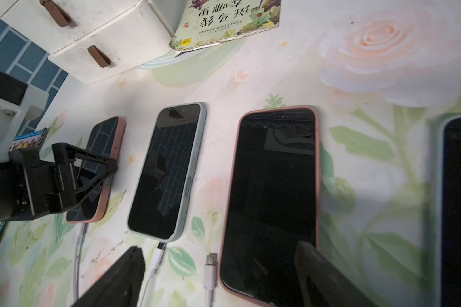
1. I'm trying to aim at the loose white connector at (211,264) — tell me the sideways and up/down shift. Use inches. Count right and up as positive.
(-0.1, -2.9)
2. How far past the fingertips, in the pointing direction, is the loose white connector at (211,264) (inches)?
1.7
